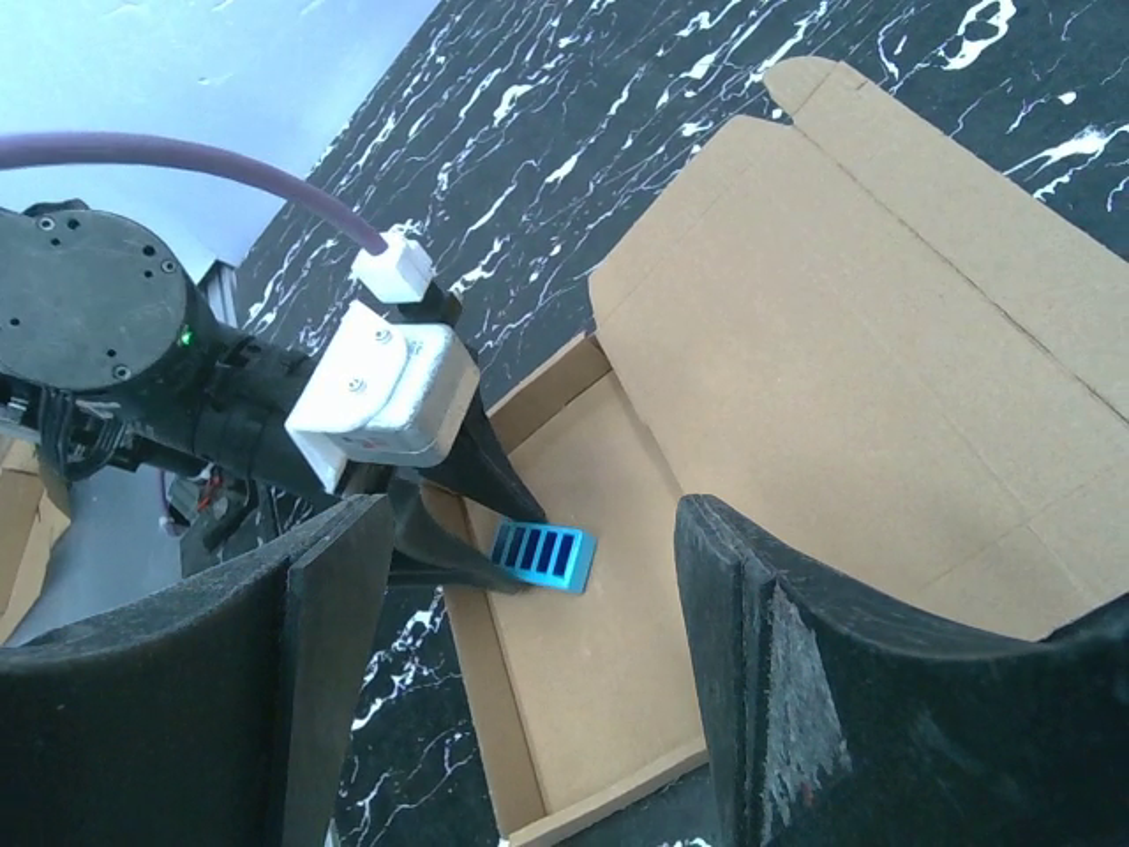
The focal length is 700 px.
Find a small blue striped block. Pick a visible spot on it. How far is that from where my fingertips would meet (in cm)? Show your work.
Where the fingertips would meet: at (528, 508), depth ≈ 14.9 cm
Small blue striped block: at (542, 554), depth ≈ 34.6 cm
Forward = object depth - fingertip depth = 34.6 - 14.9 = 19.7 cm
Right of the fingertips ≈ -0.4 cm
Down from the fingertips ≈ 4.5 cm
Total distance = √(forward² + right² + down²) = √(19.7² + (-0.4)² + 4.5²) = 20.2 cm
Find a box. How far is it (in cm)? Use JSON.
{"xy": [856, 343], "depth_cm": 25.1}
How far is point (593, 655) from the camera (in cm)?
32.6
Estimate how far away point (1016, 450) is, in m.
0.20
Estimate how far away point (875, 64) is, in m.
0.35
